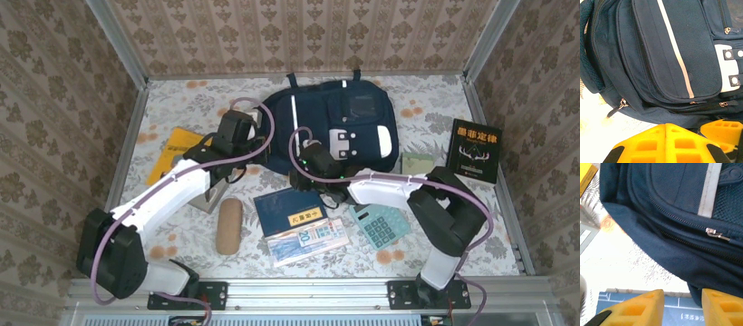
Prompt: How far across, left or right, is the blue notebook at (673, 309) from the jaws? (in meters) Reply in plain English.
Response: The arm's lateral step to align the jaws with the blue notebook at (673, 309) is 0.009 meters left.

Prompt: Along the line the hand is pointing, how far ahead of the fingertips does the blue notebook at (673, 309) lie? (in meters) Reply in plain English.
Response: Measured along the approach axis, the fingertips are short of the blue notebook at (673, 309) by 0.028 meters.

Prompt: Using the camera on the wrist, should the hand be nudged up or down to point right at the blue notebook at (673, 309)? Reply in plain English.
Response: To aim directly at the blue notebook at (673, 309), the end effector must shift, in its own camera frame, down.

